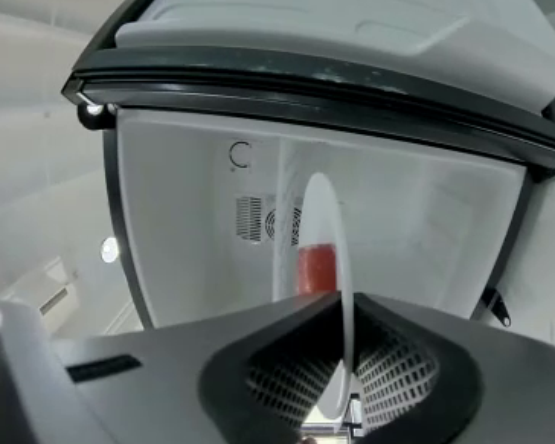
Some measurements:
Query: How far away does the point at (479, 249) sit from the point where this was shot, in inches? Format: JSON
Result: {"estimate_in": 8.8}
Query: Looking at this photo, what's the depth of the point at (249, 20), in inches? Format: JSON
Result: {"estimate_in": 5.1}
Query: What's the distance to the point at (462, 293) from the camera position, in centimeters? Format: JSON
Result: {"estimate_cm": 25.5}
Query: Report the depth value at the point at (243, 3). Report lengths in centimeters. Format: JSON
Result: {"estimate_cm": 13.7}
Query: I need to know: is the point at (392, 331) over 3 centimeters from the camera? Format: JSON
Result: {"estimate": true}
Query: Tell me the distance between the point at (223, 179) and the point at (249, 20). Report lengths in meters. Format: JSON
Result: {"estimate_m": 0.312}
